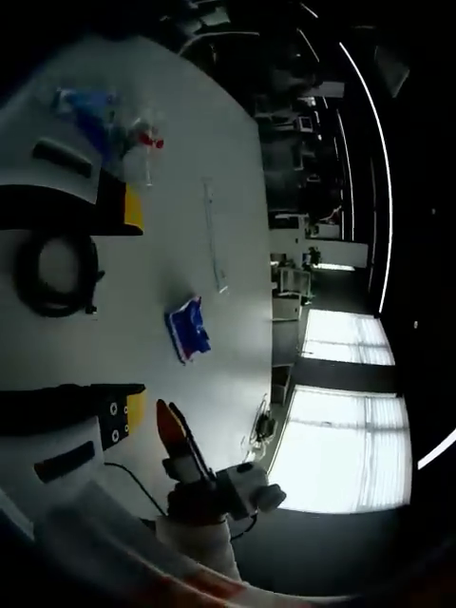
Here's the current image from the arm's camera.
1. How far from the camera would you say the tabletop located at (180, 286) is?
It's about 392 mm away.
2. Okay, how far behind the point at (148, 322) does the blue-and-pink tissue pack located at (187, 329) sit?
Close to 85 mm.
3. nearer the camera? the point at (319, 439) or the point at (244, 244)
The point at (244, 244) sits closer.
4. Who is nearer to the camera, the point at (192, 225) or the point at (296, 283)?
Going with the point at (192, 225).
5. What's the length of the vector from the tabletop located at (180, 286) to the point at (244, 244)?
Close to 379 mm.
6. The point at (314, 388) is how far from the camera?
2502 mm, roughly.
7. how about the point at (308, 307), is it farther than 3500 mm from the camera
yes
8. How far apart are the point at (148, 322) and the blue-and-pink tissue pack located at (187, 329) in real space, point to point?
Somewhere around 101 mm.
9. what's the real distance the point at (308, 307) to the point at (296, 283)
Just about 1451 mm.
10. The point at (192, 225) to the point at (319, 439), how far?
Just about 2522 mm.
